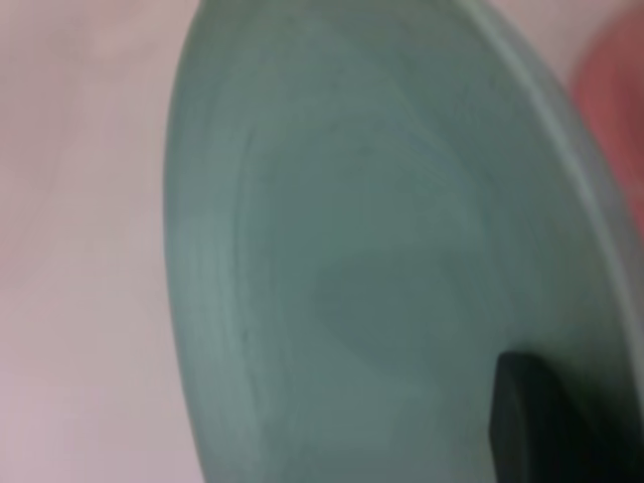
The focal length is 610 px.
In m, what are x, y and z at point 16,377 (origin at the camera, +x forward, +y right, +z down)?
(0.333, -0.161, 0.071)

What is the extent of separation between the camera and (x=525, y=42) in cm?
34.2

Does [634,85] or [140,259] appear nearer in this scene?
[634,85]

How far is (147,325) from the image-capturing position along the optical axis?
1.097 feet

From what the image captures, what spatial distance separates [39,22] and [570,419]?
353mm

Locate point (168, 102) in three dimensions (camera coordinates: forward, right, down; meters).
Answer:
(0.344, -0.083, -0.081)

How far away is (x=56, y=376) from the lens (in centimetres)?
33.3

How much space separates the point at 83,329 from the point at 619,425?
28.7 centimetres

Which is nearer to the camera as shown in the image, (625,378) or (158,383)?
(625,378)

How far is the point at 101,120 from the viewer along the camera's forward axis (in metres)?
0.343

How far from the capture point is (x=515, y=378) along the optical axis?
4.41 inches

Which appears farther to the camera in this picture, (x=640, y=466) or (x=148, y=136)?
(x=148, y=136)

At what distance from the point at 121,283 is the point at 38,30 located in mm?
151

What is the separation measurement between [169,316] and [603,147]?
0.777 ft

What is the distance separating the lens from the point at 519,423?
10.2 centimetres

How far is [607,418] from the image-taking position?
116mm

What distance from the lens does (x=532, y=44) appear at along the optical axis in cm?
34.2

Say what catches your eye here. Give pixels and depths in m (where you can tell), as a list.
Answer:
- pink plate (616,71): 0.285 m
- green plate (342,272)
